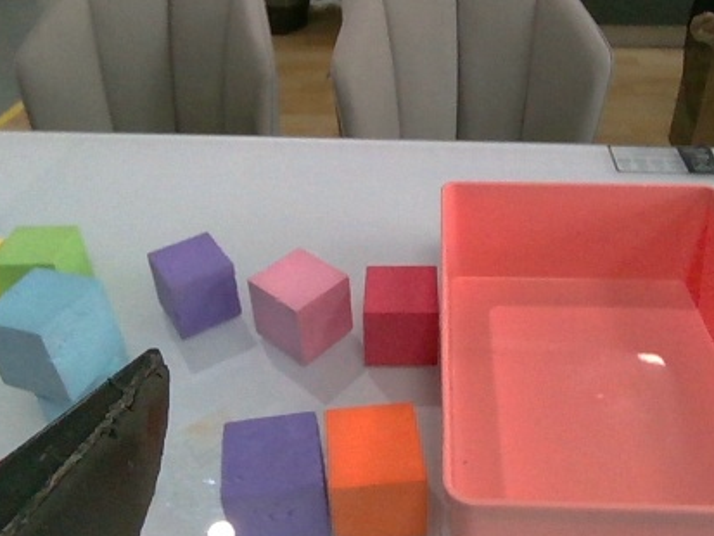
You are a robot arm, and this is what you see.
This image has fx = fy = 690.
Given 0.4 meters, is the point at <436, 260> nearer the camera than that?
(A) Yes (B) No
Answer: (B) No
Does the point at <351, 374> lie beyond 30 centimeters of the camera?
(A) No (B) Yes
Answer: (B) Yes
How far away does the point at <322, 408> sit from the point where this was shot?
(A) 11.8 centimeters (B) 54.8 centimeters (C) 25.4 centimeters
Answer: (B) 54.8 centimeters
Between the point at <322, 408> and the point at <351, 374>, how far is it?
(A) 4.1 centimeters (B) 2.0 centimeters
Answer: (A) 4.1 centimeters
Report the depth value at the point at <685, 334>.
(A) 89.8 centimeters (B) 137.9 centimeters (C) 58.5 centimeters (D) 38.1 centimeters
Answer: (C) 58.5 centimeters
